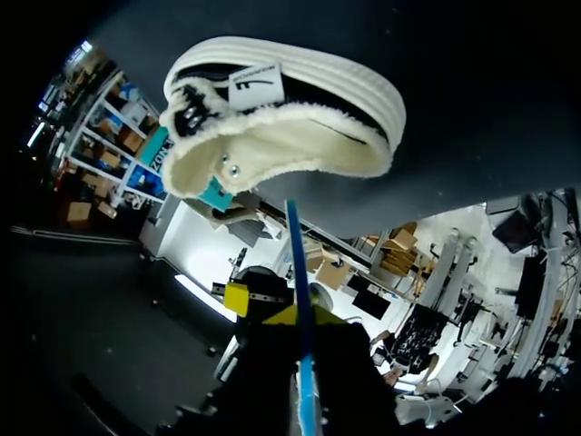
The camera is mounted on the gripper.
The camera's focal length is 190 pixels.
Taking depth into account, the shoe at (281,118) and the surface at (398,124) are 0.074 metres apart.
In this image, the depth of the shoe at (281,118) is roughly 0.092 metres.
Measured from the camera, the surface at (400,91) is 0.087 metres away.
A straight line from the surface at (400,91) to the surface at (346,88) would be 0.041 metres long.
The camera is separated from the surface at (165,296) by 3.015 metres.
